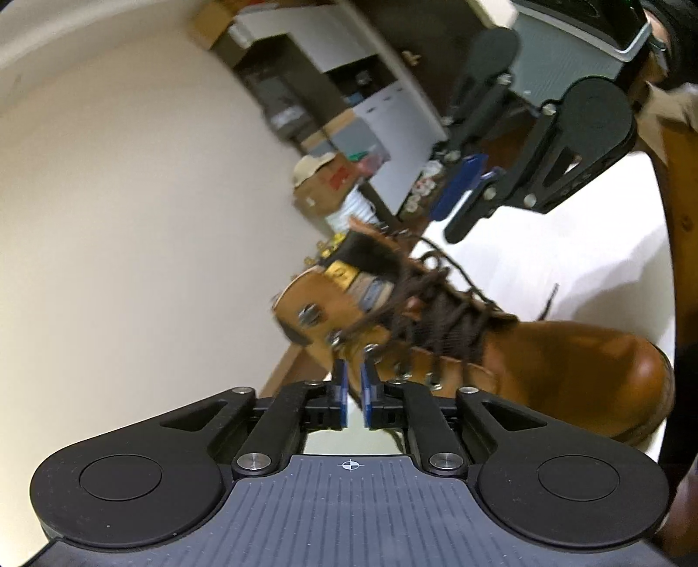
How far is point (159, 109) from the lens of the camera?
1570mm

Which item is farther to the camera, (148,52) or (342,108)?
(342,108)

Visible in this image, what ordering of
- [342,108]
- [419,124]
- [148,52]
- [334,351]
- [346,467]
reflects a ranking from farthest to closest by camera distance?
[419,124] → [342,108] → [148,52] → [334,351] → [346,467]

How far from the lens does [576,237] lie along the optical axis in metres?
0.309

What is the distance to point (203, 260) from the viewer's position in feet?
5.473

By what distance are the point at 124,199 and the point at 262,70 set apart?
1615 mm

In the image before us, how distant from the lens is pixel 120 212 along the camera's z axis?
1358 millimetres

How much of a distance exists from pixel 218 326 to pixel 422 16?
353.3 cm

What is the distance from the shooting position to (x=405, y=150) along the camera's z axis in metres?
2.718

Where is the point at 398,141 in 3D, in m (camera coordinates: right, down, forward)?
(0.429, -1.296, 2.663)

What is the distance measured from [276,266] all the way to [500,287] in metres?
1.764

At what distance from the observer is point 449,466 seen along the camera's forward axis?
62 mm

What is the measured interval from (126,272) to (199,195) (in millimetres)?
630

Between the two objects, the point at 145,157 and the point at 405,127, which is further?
the point at 405,127

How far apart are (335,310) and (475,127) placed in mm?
144

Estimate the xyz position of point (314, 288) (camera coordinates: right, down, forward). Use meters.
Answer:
(-0.022, 0.000, 0.210)

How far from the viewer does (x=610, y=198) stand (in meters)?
0.296

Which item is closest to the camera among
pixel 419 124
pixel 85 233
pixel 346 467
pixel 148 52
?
pixel 346 467

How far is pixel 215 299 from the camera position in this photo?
5.525 feet

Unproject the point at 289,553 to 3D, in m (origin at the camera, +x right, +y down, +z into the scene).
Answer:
(-0.010, 0.044, 0.041)

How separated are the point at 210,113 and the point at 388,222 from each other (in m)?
1.489

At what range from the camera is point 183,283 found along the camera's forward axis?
5.126 feet

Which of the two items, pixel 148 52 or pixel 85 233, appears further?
pixel 148 52
